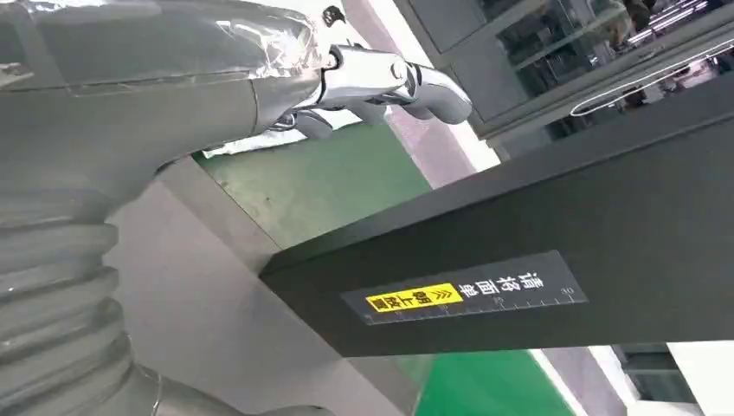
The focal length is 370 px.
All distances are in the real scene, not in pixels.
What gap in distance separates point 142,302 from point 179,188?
0.116m

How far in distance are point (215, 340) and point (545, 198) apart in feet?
1.061

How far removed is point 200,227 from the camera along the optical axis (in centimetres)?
38.3

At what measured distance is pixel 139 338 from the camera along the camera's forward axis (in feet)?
1.042

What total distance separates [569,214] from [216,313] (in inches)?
12.93

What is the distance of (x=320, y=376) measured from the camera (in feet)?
1.421

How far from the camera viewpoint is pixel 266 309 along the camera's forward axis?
0.409 metres

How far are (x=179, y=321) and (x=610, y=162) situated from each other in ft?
1.188

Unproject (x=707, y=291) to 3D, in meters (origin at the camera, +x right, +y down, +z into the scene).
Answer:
(0.187, 0.046, 0.204)

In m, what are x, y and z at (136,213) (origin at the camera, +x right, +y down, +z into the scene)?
(-0.220, 0.004, 0.343)

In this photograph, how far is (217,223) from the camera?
39.8cm

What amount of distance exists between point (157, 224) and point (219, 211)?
64 millimetres

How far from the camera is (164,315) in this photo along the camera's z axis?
0.336 meters

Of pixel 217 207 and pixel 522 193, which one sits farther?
pixel 217 207

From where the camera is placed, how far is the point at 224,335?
0.369 metres

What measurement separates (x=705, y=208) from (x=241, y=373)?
1.270 ft

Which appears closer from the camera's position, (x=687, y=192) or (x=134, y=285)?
(x=687, y=192)

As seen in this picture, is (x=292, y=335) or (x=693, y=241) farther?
(x=292, y=335)

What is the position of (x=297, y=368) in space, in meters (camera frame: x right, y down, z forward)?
(-0.085, 0.179, 0.415)

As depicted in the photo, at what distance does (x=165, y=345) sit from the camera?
330 mm

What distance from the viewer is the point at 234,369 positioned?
36.6cm
